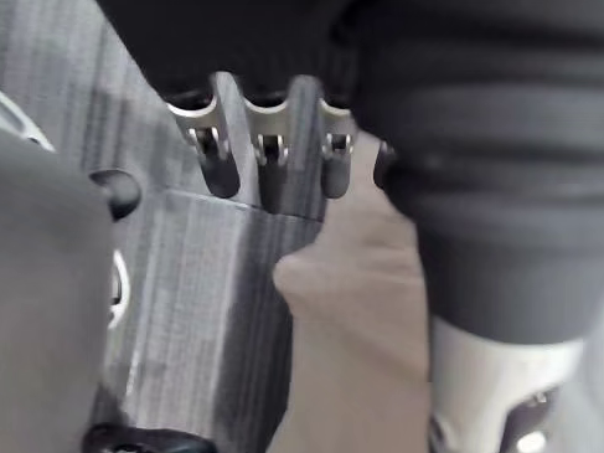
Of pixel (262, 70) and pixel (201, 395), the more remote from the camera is pixel (201, 395).
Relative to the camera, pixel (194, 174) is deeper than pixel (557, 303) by fifty-six centimetres.
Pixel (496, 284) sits six centimetres from the camera.
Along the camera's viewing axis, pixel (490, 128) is five centimetres out.
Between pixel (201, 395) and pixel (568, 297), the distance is sixty-eight centimetres.
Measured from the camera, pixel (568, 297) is six centimetres away.
